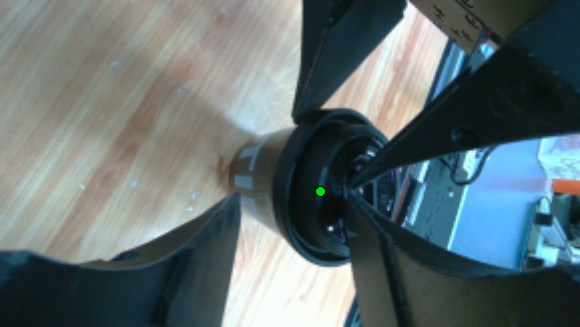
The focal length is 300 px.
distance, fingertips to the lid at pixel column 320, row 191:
19 millimeters
